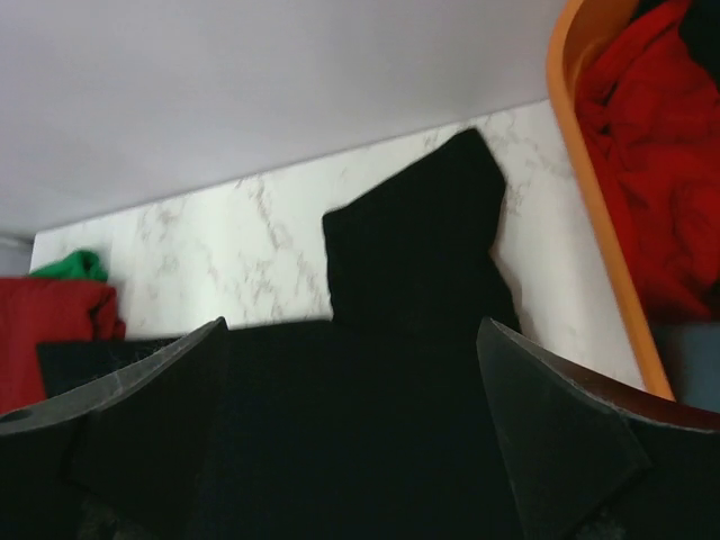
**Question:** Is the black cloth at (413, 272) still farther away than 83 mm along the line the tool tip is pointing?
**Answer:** yes

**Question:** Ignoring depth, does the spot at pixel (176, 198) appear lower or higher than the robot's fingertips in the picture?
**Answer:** higher

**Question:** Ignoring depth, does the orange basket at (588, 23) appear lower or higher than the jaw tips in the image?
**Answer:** higher

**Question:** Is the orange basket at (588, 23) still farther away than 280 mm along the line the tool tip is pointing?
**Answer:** no

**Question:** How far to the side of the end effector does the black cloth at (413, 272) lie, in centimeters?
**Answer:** right by 5.7

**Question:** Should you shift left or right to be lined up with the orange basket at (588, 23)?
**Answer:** right

